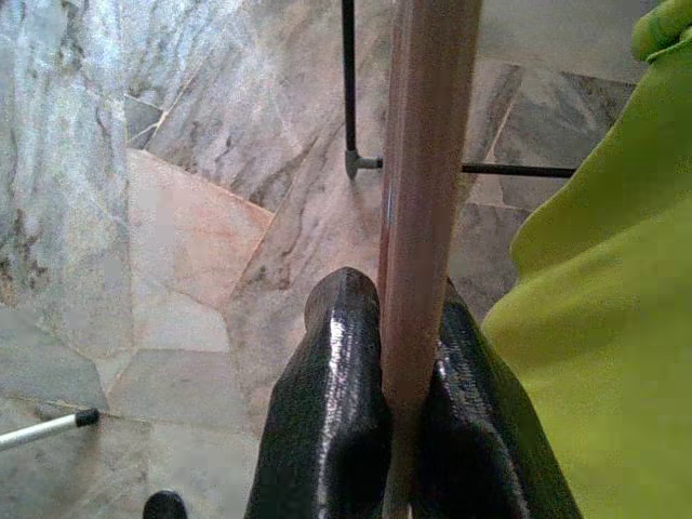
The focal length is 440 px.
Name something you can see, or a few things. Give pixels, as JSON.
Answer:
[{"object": "pink hanger", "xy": [426, 184]}]

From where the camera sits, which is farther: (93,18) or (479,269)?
(93,18)

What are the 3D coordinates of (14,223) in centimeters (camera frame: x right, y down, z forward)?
(-62.4, -6.1, 82.1)

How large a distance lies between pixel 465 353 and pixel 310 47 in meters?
0.93

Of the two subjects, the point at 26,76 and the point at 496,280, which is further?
the point at 26,76

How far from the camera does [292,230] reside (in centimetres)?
78.7

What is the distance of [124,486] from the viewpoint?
703 millimetres

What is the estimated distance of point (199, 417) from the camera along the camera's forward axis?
721mm

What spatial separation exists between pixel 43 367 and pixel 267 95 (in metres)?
0.64

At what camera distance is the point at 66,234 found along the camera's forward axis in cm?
81.1

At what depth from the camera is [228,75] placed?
34.36 inches

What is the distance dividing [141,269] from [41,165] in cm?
30.4

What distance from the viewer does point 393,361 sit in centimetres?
5.9

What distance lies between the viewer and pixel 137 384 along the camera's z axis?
0.74m

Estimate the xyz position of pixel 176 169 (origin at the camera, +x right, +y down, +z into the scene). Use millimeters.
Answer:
(-322, -163, 829)

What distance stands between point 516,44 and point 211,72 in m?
0.61

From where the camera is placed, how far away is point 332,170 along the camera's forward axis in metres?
0.81
